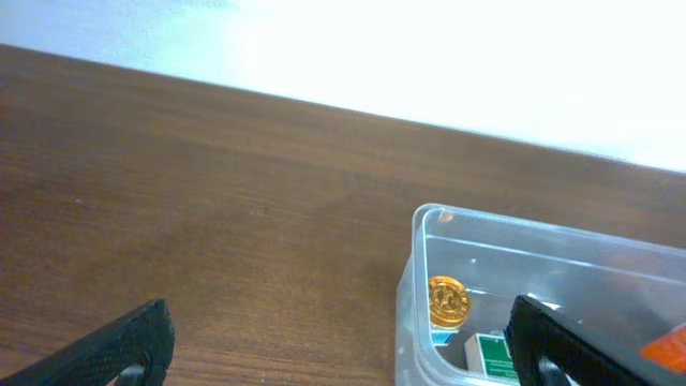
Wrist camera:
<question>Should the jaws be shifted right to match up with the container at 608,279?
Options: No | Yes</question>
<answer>Yes</answer>
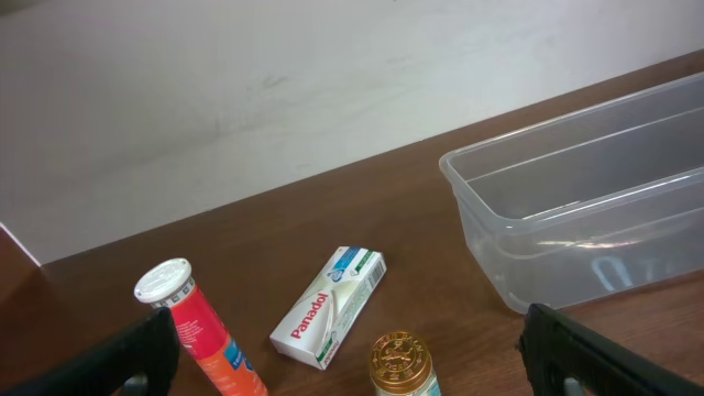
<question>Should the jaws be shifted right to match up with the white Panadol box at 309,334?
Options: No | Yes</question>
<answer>No</answer>
